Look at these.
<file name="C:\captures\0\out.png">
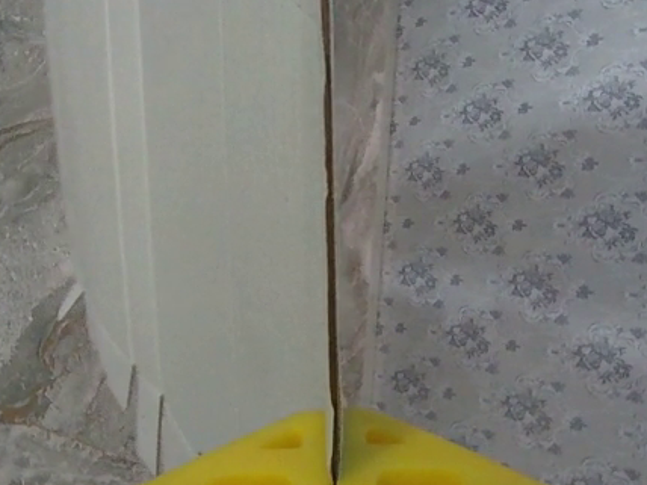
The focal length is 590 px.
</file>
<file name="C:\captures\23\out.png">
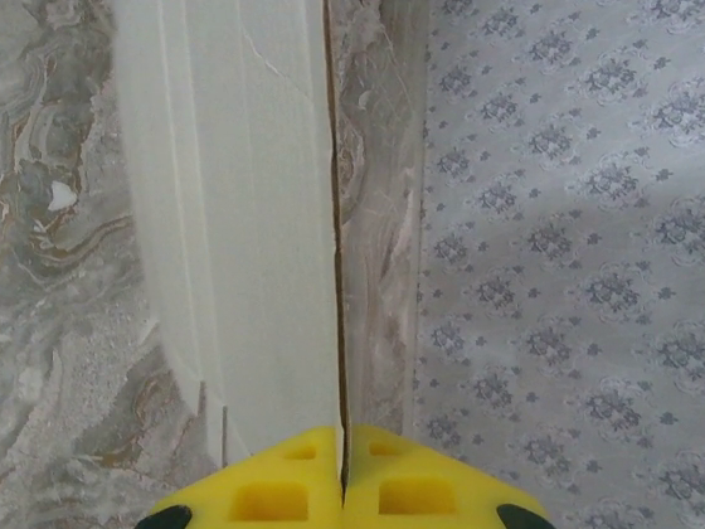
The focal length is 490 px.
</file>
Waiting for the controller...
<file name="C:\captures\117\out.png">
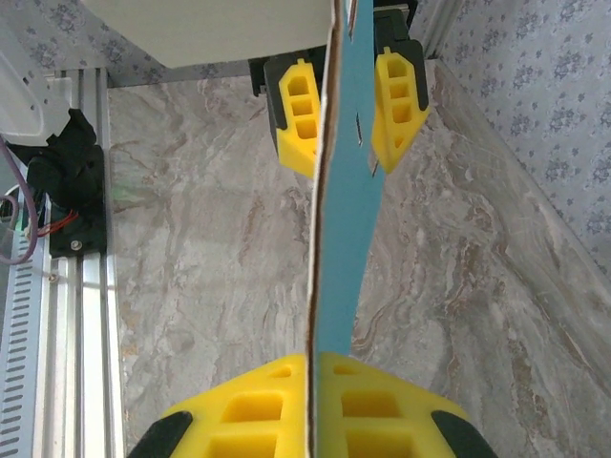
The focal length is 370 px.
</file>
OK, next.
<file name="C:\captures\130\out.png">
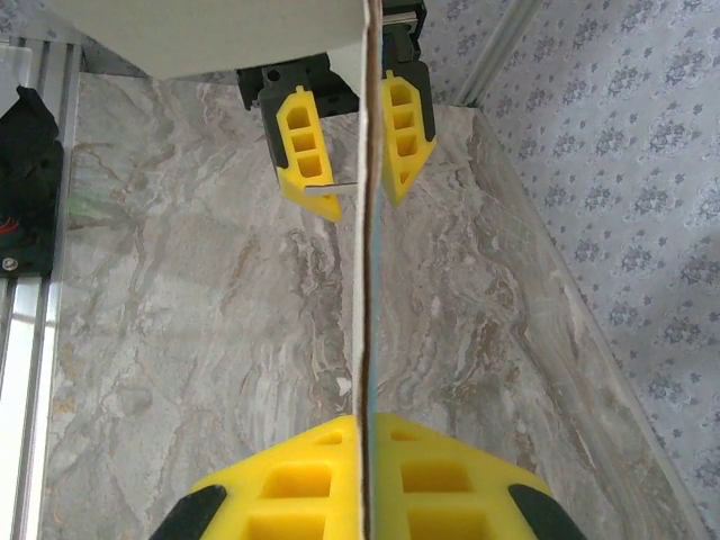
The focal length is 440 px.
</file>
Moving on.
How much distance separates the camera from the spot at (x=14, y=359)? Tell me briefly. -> 42.7 centimeters.
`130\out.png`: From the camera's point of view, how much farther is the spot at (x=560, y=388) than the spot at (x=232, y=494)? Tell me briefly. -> The spot at (x=560, y=388) sits 54.0 centimeters further back.
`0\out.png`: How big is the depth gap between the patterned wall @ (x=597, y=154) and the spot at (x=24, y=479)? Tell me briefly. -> Close to 14.6 centimeters.
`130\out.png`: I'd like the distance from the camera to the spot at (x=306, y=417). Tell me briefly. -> Roughly 48.1 centimeters.
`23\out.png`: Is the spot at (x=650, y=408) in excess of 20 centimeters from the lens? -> yes
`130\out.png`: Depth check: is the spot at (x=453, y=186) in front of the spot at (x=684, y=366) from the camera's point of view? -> no
